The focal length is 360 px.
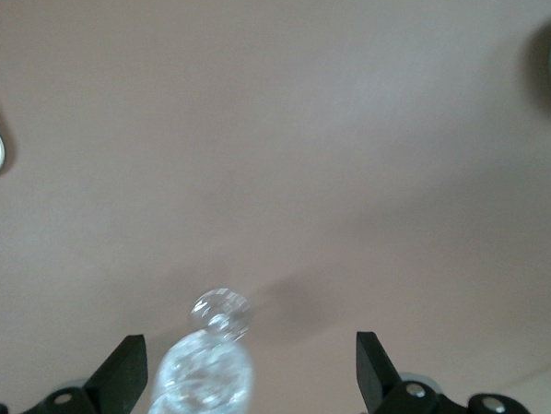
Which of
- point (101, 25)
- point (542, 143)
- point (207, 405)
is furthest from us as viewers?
point (542, 143)

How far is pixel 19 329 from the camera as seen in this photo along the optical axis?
0.429m

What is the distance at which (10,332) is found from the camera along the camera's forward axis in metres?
0.429

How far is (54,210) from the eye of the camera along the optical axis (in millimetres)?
420

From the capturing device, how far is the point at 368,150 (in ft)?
1.435

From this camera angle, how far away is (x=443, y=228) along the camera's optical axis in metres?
0.450

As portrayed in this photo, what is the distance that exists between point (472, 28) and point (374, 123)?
16.6 centimetres

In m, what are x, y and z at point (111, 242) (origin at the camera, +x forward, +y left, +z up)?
(0.427, 0.197, -0.043)

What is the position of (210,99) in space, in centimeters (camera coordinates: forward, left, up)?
(42.2, 7.7, 12.7)

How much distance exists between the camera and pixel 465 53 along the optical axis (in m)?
0.434

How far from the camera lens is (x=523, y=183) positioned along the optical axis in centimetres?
45.0

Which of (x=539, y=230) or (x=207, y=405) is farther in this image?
(x=539, y=230)

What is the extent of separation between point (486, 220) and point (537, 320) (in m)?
0.155

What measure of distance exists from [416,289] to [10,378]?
1.695ft

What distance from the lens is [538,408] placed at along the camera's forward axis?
18.74 inches

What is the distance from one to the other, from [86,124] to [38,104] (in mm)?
58

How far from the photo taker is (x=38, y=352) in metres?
0.432

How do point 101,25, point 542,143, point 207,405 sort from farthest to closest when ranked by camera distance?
point 542,143
point 101,25
point 207,405

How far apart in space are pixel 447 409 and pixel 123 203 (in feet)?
1.321

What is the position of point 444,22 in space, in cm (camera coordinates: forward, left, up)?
(43.0, -20.5, 22.4)

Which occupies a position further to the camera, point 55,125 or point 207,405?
point 55,125

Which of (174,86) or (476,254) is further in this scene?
(476,254)

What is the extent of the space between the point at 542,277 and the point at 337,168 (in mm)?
308
